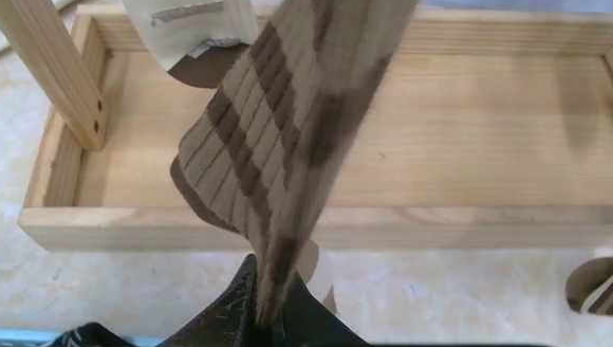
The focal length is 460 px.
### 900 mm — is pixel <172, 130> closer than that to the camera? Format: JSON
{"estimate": true}

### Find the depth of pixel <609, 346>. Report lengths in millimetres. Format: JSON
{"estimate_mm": 364}

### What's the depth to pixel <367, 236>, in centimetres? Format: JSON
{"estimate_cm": 36.6}

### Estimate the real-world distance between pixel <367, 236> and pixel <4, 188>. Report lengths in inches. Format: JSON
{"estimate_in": 12.6}

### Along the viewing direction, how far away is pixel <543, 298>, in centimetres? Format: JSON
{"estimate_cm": 38.0}

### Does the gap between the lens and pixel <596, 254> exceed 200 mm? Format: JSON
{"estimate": true}

